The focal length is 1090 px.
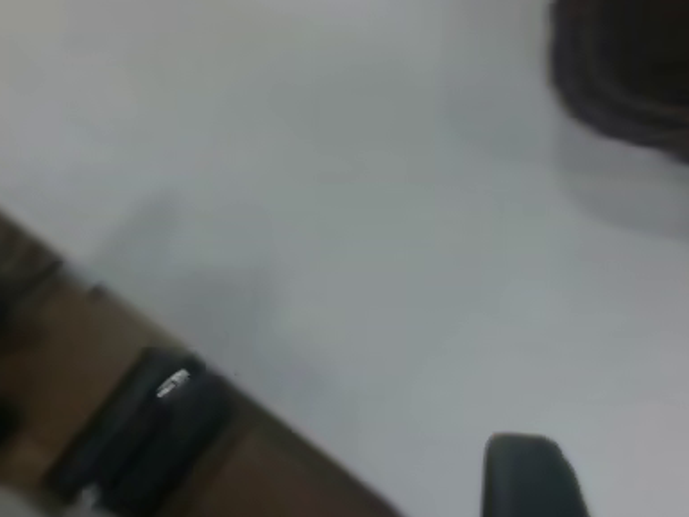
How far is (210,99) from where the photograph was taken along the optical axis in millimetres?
524

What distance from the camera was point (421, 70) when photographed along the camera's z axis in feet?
1.660

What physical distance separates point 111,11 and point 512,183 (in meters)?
0.226

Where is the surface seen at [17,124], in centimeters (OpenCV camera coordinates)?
(-16.5, -6.8, 54.2)

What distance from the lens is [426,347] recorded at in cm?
46.5

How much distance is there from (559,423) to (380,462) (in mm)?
74

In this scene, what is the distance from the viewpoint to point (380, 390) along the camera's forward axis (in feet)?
1.521

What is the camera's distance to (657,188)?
1.530ft

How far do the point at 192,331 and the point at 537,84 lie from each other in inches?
7.50

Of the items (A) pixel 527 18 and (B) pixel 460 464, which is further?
(A) pixel 527 18

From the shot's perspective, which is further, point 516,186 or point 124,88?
point 124,88

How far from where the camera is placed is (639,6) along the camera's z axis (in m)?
0.437

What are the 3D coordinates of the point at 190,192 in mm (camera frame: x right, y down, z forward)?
(-73, -31, 511)

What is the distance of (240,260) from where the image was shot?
49.5 centimetres

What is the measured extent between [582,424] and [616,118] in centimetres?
13.3

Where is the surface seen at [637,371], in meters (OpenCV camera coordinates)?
(0.117, 0.045, 0.445)

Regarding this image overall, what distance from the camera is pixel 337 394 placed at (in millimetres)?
467

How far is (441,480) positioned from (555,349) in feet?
0.233

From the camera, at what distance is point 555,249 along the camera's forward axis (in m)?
0.467

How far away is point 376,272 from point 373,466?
0.084 meters
